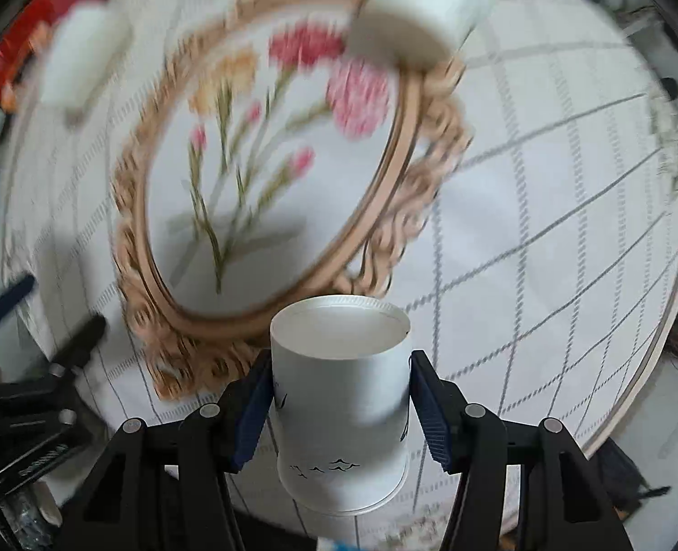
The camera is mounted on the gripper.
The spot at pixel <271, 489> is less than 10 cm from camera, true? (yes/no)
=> No
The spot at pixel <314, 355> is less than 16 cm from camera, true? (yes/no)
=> Yes
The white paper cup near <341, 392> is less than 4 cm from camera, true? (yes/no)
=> No
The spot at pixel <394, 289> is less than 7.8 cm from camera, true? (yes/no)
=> No
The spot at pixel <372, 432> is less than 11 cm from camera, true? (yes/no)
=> Yes
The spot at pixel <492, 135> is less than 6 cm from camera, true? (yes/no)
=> No
